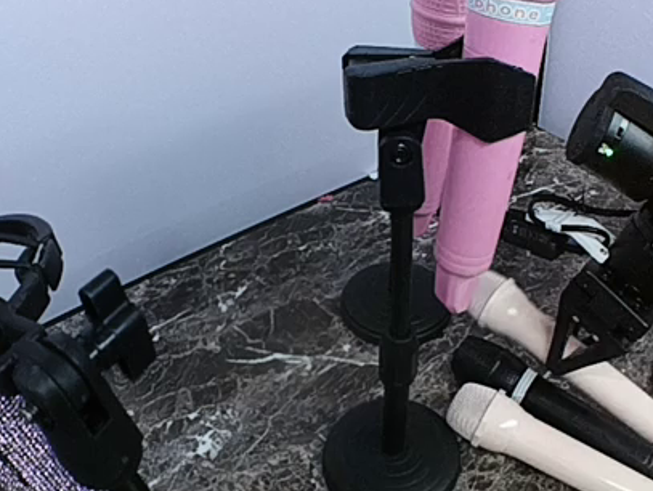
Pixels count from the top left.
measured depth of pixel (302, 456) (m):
0.420
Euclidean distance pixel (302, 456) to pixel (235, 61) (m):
0.421
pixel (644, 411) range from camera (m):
0.387
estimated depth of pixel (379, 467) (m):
0.388
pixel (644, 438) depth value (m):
0.376
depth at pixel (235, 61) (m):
0.591
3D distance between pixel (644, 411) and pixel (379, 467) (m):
0.225
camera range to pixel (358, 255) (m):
0.622
